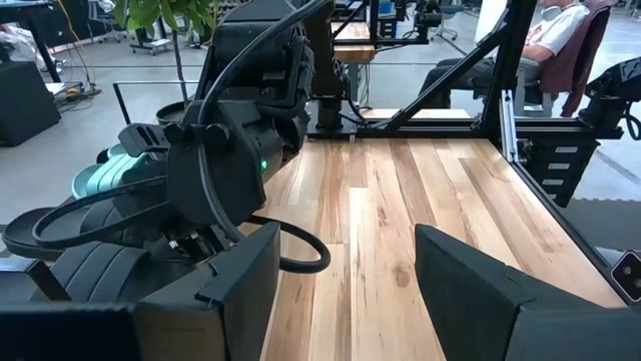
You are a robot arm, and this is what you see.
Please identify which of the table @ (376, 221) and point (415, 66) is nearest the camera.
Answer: The table @ (376, 221)
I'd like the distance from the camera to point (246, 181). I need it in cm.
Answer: 21.9 cm
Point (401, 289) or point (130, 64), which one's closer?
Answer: Point (401, 289)
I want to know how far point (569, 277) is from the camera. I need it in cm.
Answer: 42.1 cm
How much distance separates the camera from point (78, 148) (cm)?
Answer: 296.1 cm
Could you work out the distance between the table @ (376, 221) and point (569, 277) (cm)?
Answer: 26.7 cm
